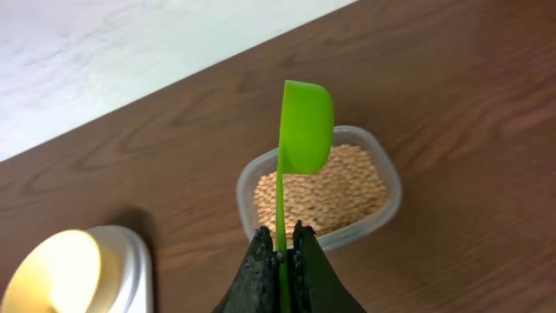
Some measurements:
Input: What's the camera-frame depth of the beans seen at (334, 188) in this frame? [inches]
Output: Looks like 12.0 in.
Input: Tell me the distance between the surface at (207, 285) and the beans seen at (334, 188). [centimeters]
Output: Approximately 19.4 cm.
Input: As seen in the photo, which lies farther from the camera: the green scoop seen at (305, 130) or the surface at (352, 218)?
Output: The surface at (352, 218) is deeper.
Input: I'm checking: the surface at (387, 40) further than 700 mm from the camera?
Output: Nope.
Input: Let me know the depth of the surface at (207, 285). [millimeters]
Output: That's 341 mm.
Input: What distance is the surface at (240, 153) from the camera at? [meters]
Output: Approximately 0.427 m.
